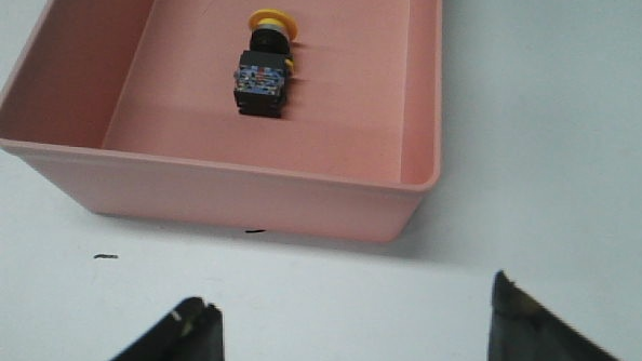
Q: Left or right: which way must the jaws travel to line up with the pink bin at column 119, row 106?
A: left
Q: how far till the fingertips are even with the pink bin
Report lengths in centimeters. Leave out the unit.
A: 31
